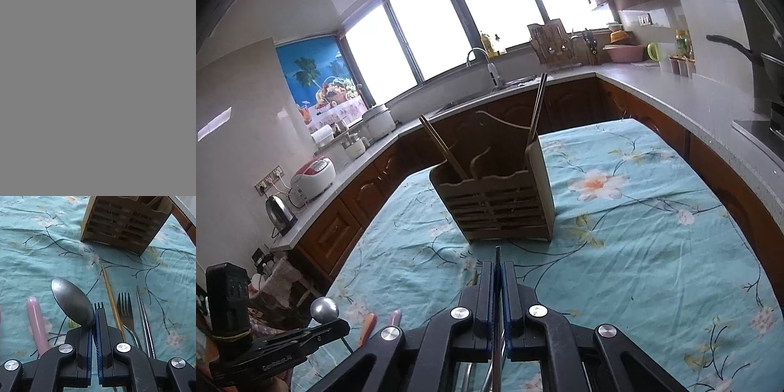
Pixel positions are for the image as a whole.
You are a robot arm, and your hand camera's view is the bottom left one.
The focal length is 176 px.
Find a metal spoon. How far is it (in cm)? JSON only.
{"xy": [73, 302], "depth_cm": 9.4}
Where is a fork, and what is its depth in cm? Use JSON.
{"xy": [125, 310], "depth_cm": 27.3}
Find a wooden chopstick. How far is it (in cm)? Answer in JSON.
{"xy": [110, 293], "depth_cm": 28.0}
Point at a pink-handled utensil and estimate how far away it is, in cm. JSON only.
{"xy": [37, 326], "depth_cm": 20.4}
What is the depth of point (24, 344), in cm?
18.7
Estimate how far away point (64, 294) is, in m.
0.09
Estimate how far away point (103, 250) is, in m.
0.35
